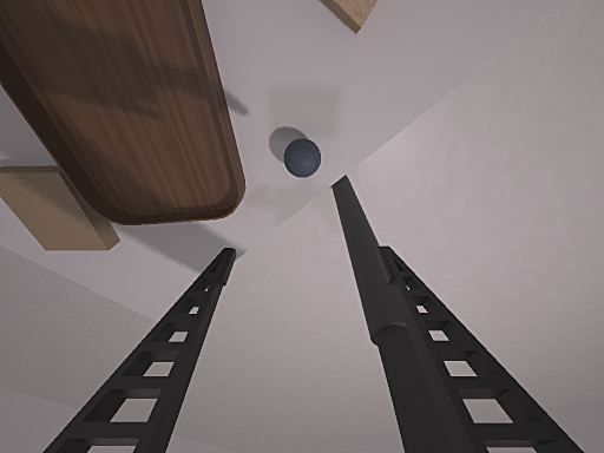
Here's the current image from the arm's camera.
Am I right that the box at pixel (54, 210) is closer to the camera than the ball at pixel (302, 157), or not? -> no
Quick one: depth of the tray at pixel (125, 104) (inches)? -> 8.6 inches or so.
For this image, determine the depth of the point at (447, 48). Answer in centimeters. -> The depth is 19.2 centimeters.
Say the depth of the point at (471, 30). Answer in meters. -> It's 0.185 meters away.
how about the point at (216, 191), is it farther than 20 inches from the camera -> no
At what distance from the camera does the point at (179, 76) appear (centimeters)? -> About 20.4 centimeters.
